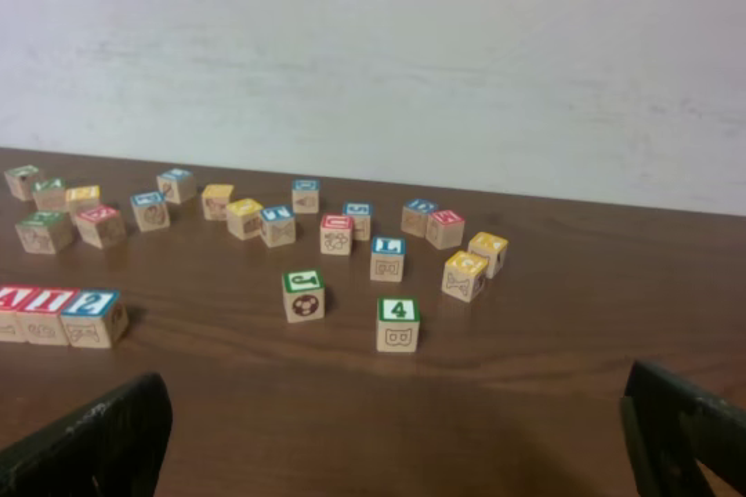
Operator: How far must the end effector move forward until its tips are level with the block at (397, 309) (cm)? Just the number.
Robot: 21.7
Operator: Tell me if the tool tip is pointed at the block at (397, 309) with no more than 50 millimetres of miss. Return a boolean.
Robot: false
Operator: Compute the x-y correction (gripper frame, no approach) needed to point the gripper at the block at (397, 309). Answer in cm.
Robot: right 0.5; down 11.3
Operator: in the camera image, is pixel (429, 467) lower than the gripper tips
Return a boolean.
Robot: true
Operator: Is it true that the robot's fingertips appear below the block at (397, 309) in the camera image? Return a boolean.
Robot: true
